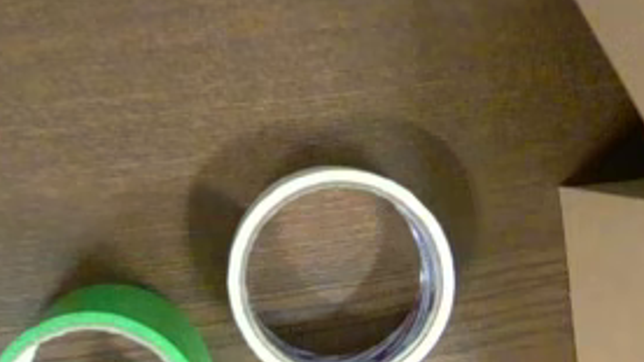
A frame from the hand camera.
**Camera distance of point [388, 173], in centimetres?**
33.6 centimetres

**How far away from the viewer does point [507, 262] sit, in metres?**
0.344 metres

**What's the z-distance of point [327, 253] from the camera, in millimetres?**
336 millimetres

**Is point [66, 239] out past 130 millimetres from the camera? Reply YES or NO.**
YES

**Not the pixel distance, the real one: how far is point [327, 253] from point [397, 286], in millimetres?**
33 millimetres

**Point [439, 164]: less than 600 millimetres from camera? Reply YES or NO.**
YES

